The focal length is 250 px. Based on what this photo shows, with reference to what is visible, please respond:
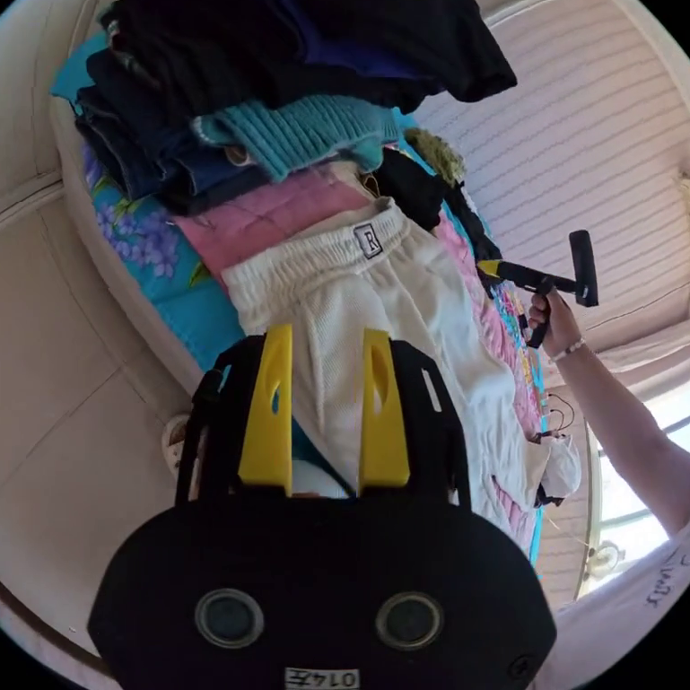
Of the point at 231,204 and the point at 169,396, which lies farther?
the point at 169,396

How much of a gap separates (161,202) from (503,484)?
88.9cm

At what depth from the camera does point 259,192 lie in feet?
0.842

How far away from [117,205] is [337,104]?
268 millimetres

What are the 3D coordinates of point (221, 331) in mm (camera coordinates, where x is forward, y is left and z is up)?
(249, 132, 13)

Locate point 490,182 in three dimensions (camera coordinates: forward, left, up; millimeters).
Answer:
(1573, -1191, 1264)

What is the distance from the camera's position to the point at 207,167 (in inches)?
6.84

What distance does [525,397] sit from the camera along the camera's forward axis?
975 mm

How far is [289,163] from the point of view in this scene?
0.173 metres

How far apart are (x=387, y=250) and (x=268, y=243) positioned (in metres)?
0.168

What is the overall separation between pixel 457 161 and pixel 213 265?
5.041 feet

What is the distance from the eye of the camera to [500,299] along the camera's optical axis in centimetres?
117.0

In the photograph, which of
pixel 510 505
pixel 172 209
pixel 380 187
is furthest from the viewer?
pixel 510 505

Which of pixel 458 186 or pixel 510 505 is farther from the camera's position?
pixel 458 186

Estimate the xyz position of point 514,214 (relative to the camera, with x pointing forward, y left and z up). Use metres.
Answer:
(1.642, -1.418, 1.032)

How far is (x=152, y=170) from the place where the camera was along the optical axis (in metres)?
0.150

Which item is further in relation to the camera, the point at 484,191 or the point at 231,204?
the point at 484,191

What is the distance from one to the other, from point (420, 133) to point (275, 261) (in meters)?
1.308

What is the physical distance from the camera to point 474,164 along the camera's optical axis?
1.537 metres

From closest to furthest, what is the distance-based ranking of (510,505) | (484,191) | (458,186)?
(510,505) → (458,186) → (484,191)

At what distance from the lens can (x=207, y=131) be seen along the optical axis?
13.6cm

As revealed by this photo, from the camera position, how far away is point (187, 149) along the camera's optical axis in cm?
15.3

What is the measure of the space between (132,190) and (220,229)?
0.329 feet
